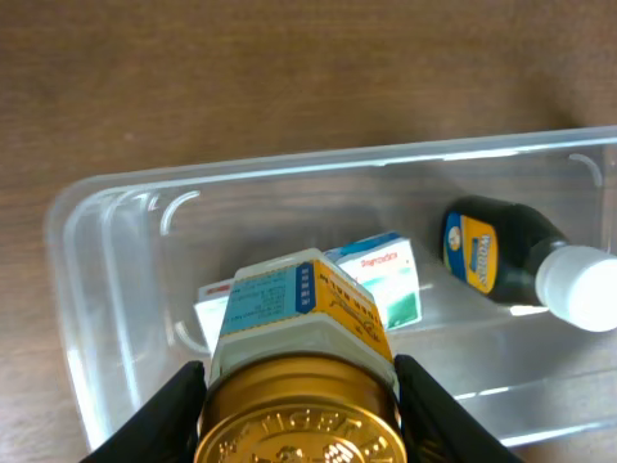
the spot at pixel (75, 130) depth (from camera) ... 22.6 cm
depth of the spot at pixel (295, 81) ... 23.8 cm
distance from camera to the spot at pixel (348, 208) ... 25.7 cm
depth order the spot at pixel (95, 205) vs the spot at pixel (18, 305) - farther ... the spot at pixel (18, 305)
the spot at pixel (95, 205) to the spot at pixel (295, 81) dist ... 13.3 cm
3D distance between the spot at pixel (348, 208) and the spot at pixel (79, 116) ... 16.1 cm
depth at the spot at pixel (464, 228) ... 22.8 cm
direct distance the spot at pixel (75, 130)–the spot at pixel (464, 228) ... 22.0 cm
